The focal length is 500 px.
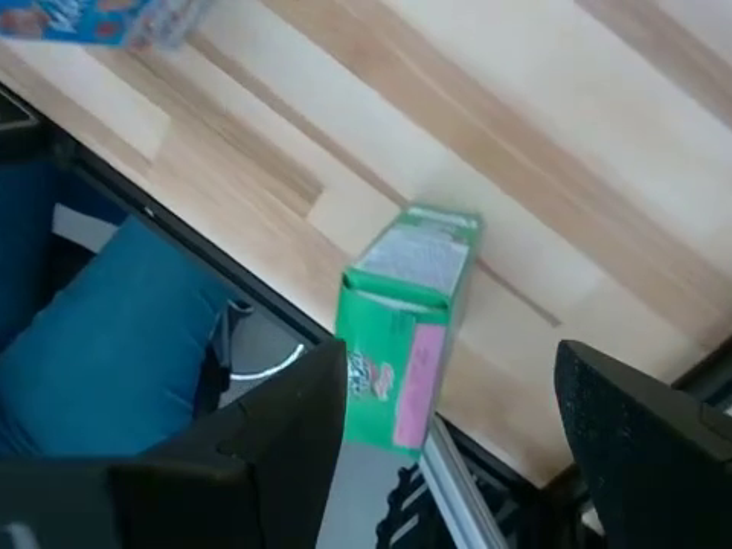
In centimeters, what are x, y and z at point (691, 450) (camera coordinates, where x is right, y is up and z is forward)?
(4.1, -2.2, 5.8)

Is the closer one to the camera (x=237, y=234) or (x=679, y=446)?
(x=679, y=446)

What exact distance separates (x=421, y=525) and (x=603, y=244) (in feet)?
1.047

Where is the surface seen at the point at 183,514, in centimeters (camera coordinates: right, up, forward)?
(-1.7, -2.2, 4.6)

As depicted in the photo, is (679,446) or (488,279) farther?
(488,279)

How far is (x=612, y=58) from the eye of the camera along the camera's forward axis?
233 mm

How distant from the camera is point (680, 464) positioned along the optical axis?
2.37 inches

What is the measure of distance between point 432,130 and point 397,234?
0.083 m

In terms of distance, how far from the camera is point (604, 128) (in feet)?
0.809

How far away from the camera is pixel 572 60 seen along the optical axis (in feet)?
0.785

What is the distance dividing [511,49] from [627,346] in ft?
0.611

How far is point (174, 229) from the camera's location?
359 mm

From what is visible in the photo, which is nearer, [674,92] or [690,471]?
[690,471]

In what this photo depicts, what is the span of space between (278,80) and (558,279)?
20.3 centimetres

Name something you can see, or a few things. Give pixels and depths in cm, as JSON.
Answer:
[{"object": "green cereal box", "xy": [407, 331], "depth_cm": 17.9}]

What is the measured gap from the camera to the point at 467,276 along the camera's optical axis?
23.7cm

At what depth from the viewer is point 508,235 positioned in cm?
28.5

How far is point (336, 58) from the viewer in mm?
276
